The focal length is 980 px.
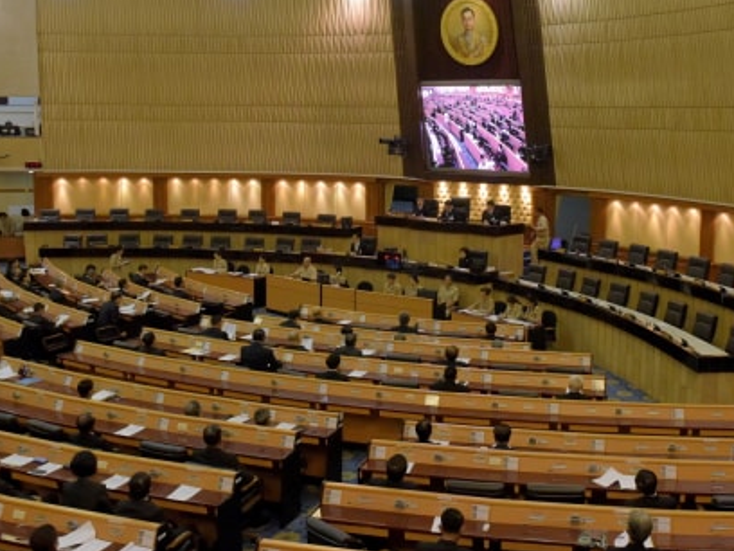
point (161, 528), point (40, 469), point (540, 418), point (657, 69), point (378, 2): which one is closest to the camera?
point (161, 528)

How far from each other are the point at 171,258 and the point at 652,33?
11.7 m

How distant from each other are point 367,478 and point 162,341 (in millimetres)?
6099

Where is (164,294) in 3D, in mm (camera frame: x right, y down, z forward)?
(-3709, 346, 17781)

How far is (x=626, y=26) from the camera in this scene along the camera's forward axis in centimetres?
1940

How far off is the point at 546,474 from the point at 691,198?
38.2 ft

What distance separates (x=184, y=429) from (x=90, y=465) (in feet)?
6.56

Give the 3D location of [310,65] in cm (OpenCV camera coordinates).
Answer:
(-148, -546, 2542)

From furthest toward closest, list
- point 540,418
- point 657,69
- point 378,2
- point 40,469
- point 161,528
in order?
point 378,2 > point 657,69 > point 540,418 > point 40,469 > point 161,528

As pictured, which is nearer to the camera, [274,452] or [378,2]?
[274,452]

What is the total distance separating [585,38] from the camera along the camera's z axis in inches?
805

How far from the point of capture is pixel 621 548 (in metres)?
6.53

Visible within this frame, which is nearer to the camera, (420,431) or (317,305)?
(420,431)

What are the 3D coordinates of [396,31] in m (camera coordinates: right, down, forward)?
(0.72, -5.94, 23.88)

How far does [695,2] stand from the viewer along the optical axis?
57.9 ft

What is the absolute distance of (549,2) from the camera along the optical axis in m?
20.9

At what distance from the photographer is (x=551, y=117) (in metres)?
21.6

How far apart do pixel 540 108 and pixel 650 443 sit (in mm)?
13617

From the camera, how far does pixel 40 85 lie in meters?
25.6

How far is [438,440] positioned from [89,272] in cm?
1289

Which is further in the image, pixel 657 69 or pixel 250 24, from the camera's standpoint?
pixel 250 24

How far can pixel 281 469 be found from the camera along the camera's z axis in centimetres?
893

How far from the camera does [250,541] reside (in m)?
9.01
